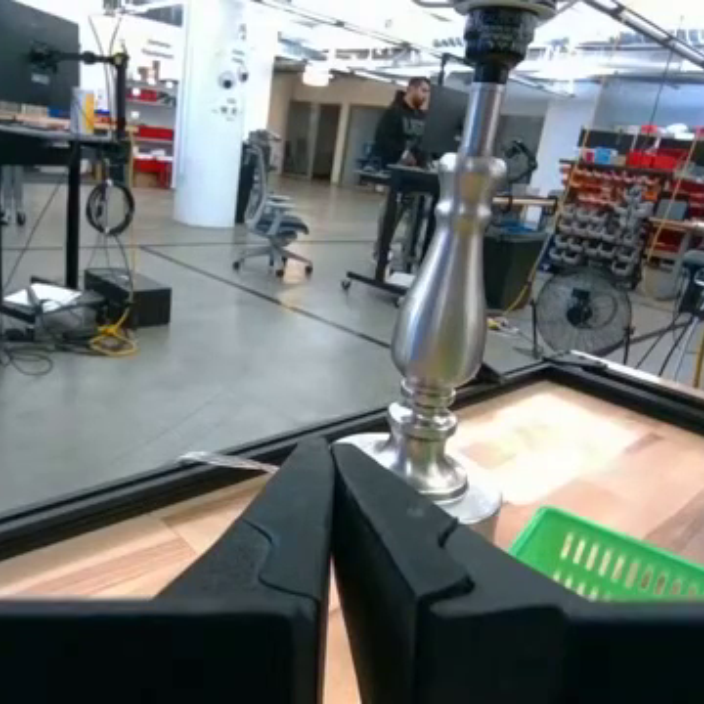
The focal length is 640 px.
How should I move — left/right, up/down — so the gripper aims at the green tray at (x=611, y=568)? Reply in plain English.
Pointing the fingers straight at the green tray at (x=611, y=568) calls for a shift of 18.1 centimetres right and 17.7 centimetres down.
The green tray at (x=611, y=568): still ahead of the fingertips after they advance 38 centimetres in the direction they face? (Y/N)
N
